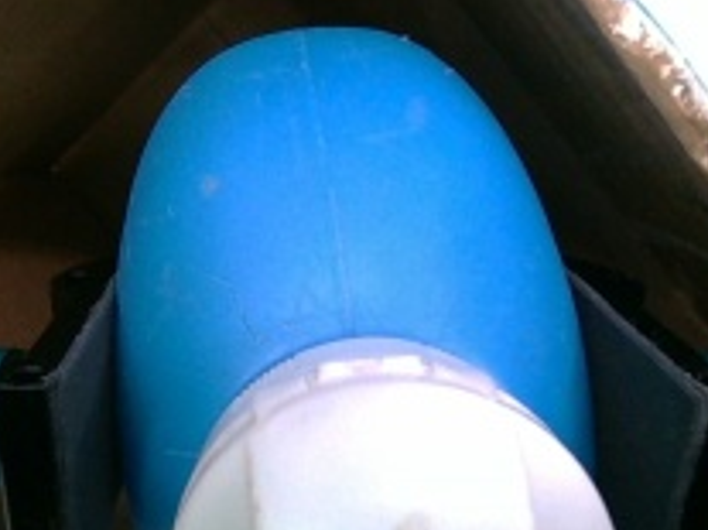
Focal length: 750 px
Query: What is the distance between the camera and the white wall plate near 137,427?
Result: not in this picture
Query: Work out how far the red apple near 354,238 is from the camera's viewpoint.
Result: not found
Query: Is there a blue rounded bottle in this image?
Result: yes
